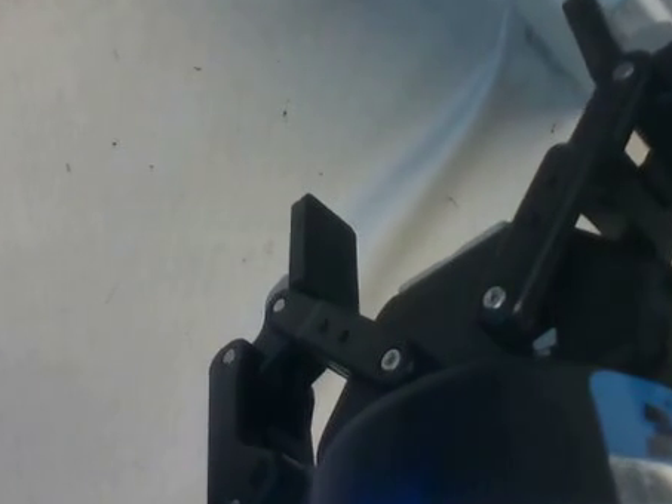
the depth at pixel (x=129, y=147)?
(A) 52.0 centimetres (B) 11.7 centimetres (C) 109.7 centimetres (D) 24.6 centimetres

(A)

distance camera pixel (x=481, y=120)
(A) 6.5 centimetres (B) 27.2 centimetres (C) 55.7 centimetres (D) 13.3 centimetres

(C)

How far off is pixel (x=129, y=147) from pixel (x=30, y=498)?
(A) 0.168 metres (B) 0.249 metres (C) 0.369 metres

(B)

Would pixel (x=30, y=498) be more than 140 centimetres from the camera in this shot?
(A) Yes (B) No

(B)

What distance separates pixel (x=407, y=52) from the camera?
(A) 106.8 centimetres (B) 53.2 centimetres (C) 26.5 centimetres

(B)

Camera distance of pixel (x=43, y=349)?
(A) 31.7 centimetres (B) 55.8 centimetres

(B)

